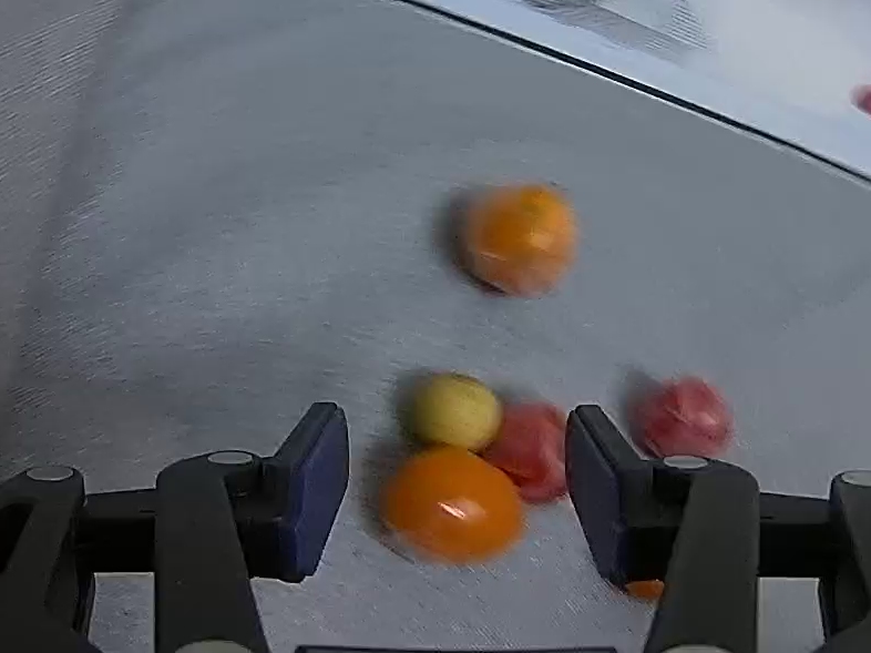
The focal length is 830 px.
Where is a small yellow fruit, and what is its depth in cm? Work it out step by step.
Location: (458, 410)
Opposite edges: (413, 403), (500, 420)
Size in the image = sqrt((500 - 413)**2 + (420 - 403)**2) = 89 px
Actual size ~ 2.7 cm
Distance from the camera = focal length * actual size / size in the image = 830 * 2.7 / 89 = 25.2 cm
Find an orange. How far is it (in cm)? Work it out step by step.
Location: (451, 506)
Opposite edges: (398, 469), (507, 547)
Size in the image = sqrt((507 - 398)**2 + (547 - 469)**2) = 134 px
Actual size ~ 3.9 cm
Distance from the camera = focal length * actual size / size in the image = 830 * 3.9 / 134 = 24.2 cm
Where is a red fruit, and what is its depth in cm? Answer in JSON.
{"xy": [685, 415], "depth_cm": 27.7}
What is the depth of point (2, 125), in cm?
18.5
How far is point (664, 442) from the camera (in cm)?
28.0
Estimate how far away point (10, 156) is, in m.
0.19
